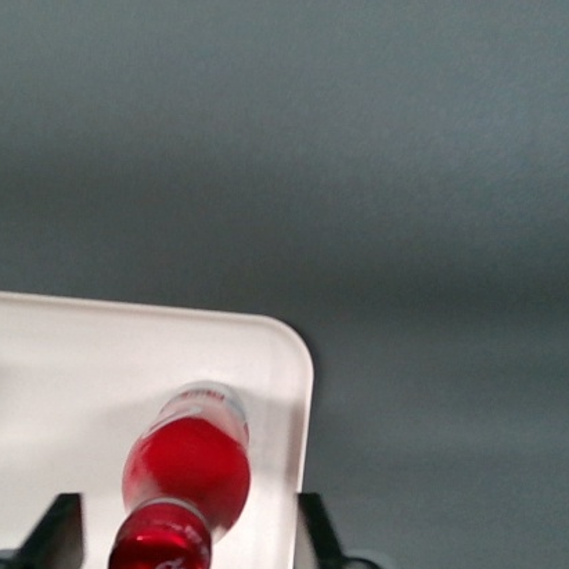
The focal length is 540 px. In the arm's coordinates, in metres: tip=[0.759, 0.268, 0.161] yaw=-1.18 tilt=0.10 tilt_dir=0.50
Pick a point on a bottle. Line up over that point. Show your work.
Bottle: pixel (183, 485)
Spot straight below the gripper: (181, 516)
Offset right in the picture ~ -0.001 m
Offset up in the picture ~ 0.002 m
Picture right, in the arm's axes = (cos(yaw), sin(yaw)) = (cos(-1.18), sin(-1.18)) = (0.381, -0.925)
Picture up, in the arm's axes = (-sin(yaw), cos(yaw)) = (0.925, 0.381)
Move = offset right * picture right + offset up * picture up = -0.001 * (0.381, -0.925) + 0.002 * (0.925, 0.381) = (0.001, 0.002) m
New position = tip + move = (0.759, 0.268) + (0.001, 0.002) = (0.760, 0.270) m
Length of the move = sqrt(0.001**2 + 0.002**2) = 0.002 m
Lined up before moving (within 0.02 m)? 0.002 < 0.02, so yes
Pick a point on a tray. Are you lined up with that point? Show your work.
Tray: pixel (15, 400)
Spot straight below the gripper: (181, 516)
Offset right in the picture ~ -0.112 m
Offset up in the picture ~ 0.011 m
Picture right, in the arm's axes = (cos(yaw), sin(yaw)) = (cos(-1.18), sin(-1.18)) = (0.381, -0.925)
Picture up, in the arm's axes = (-sin(yaw), cos(yaw)) = (0.925, 0.381)
Move = offset right * picture right + offset up * picture up = -0.112 * (0.381, -0.925) + 0.011 * (0.925, 0.381) = (-0.032, 0.108) m
New position = tip + move = (0.759, 0.268) + (-0.032, 0.108) = (0.727, 0.376) m
Length of the move = sqrt((-0.032)**2 + 0.108**2) = 0.113 m
Lined up (within 0.02 m)? 0.113 >= 0.02, so no
